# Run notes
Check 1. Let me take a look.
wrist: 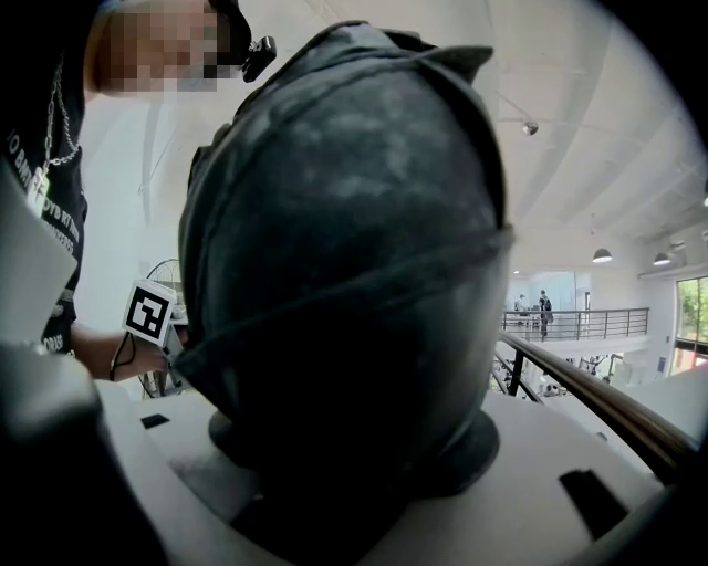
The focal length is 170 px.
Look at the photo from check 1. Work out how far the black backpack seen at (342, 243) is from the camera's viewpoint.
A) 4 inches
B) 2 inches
A
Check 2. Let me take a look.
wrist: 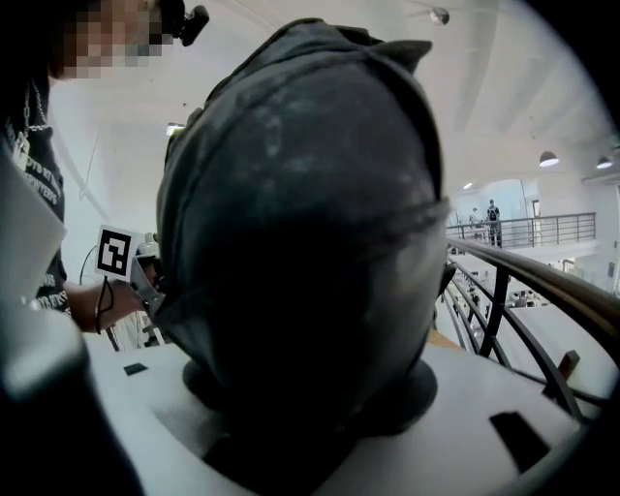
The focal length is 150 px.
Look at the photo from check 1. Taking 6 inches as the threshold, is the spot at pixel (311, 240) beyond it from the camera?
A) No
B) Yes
A
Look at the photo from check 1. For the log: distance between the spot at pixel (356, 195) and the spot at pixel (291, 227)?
2 inches.
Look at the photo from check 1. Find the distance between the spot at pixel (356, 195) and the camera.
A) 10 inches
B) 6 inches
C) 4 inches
C
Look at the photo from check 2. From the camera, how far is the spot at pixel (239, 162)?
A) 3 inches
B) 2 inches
A
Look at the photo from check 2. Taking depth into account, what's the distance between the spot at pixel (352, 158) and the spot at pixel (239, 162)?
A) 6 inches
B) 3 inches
B
